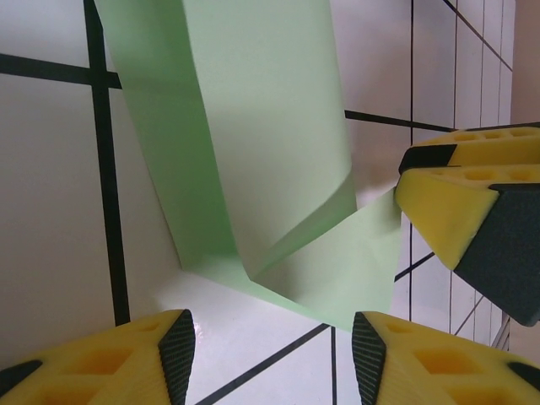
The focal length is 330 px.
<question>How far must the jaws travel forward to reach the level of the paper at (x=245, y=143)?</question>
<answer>4.4 centimetres.</answer>
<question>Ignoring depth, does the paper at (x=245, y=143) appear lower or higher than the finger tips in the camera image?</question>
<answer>Higher.</answer>
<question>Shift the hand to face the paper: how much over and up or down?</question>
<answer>1.0 centimetres to the left and 4.0 centimetres up.</answer>
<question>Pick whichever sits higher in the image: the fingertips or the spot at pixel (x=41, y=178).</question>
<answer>The spot at pixel (x=41, y=178).</answer>
